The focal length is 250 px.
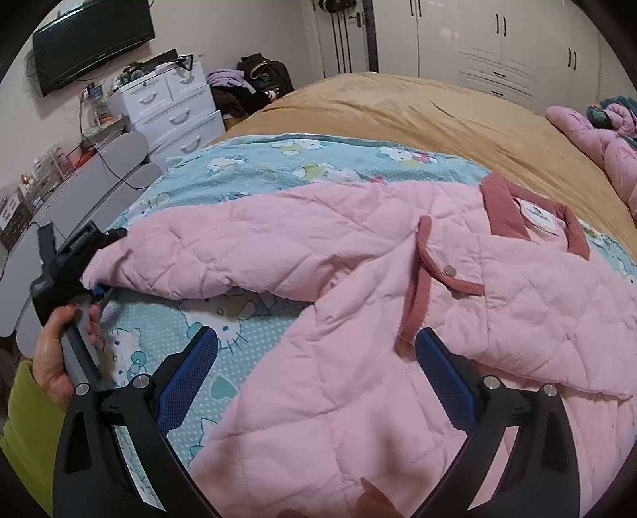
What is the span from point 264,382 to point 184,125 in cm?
144.6

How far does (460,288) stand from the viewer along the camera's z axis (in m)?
0.200

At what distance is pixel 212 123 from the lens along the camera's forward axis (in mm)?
1233

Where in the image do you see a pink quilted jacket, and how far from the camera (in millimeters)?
[398, 299], 222 millimeters

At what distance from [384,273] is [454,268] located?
0.239 feet

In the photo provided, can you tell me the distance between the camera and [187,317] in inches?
10.25

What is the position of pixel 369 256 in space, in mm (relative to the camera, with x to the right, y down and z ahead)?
(53, -5, 242)

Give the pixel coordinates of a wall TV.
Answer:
[88,40]

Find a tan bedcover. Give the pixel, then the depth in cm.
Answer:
(398,108), 64.7 cm

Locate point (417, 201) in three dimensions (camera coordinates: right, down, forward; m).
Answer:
(0.134, -0.080, 0.298)

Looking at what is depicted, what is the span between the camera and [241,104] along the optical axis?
1272 mm

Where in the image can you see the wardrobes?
[498, 40]

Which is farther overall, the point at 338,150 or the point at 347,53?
the point at 347,53

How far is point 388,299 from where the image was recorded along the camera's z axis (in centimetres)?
22.3

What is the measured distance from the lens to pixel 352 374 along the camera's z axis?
0.181 meters

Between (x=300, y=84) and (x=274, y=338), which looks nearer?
(x=274, y=338)

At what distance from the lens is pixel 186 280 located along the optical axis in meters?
0.248

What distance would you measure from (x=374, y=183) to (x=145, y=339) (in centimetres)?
37.1

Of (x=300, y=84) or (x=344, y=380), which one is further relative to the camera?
(x=300, y=84)

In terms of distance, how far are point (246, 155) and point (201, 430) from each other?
508 mm

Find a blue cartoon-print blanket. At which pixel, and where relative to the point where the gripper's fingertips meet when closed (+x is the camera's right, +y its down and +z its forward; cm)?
(247, 167), offset (-13.2, -21.4, 29.5)

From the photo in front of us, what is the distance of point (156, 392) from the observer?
61 mm
